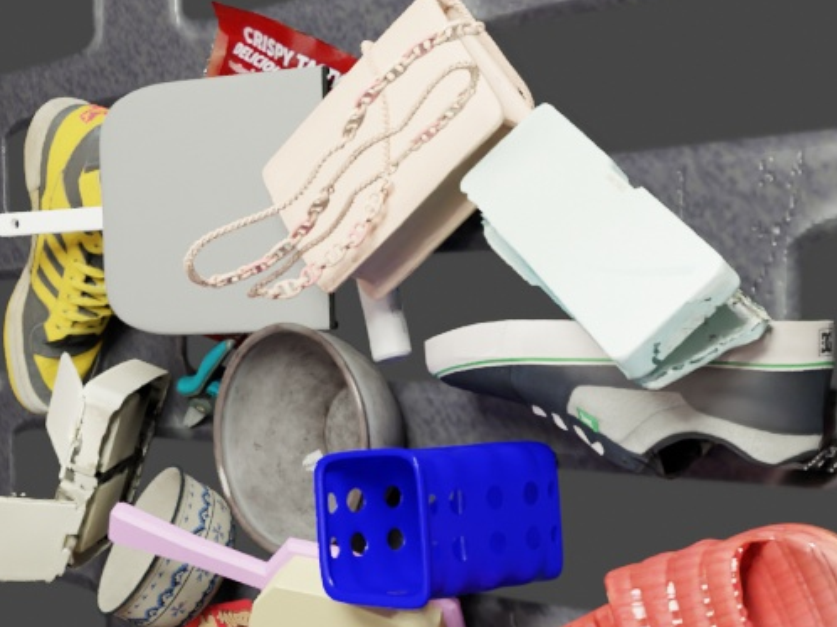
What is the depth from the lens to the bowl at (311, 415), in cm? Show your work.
Edges: (274, 325), (274, 551)
Real size parallel to the image plane ≈ 14.2 cm
Size in pixels = 551 - 325 = 226 px
Focal length ≈ 1540 px
Distance = focal length · real size / size in pixels = 1540 · 14.2 / 226 = 96.8 cm
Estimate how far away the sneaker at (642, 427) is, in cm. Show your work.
Edges: (429, 373), (833, 378)
Real size parallel to the image plane ≈ 20.7 cm
Size in pixels = √((833 - 429)² + (378 - 373)²) = 404 px
Distance = focal length · real size / size in pixels = 1540 · 20.7 / 404 = 78.9 cm
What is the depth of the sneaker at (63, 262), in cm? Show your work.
Edges: (77, 99), (43, 414)
Real size parallel to the image plane ≈ 23.3 cm
Size in pixels = √((77 - 43)² + (414 - 99)²) = 317 px
Distance = focal length · real size / size in pixels = 1540 · 23.3 / 317 = 113.2 cm
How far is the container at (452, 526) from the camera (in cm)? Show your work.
Edges: (316, 533), (562, 520)
Real size parallel to the image plane ≈ 13.7 cm
Size in pixels = √((562 - 316)² + (533 - 520)²) = 246 px
Distance = focal length · real size / size in pixels = 1540 · 13.7 / 246 = 85.8 cm
